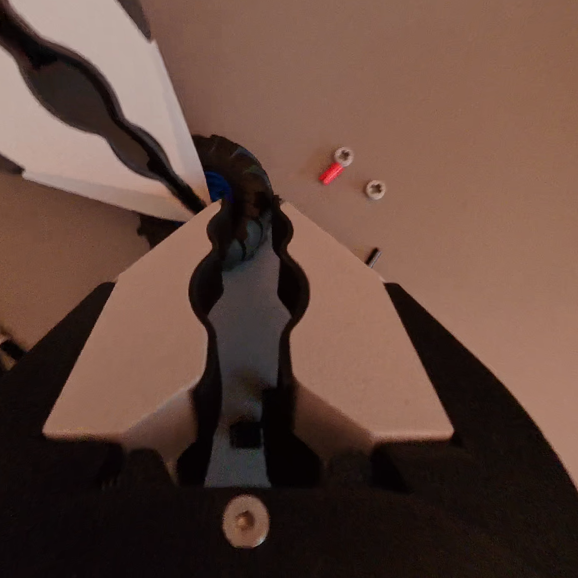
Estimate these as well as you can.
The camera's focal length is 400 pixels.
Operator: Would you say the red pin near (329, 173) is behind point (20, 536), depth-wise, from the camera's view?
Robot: Yes.
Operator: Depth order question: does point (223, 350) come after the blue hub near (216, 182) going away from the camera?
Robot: Yes.
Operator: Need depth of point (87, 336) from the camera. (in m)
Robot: The camera is 0.078 m from point (87, 336).
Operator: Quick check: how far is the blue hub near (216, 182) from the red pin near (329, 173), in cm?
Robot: Somewhere around 4.9 cm.
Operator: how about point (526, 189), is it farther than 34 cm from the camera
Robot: No.
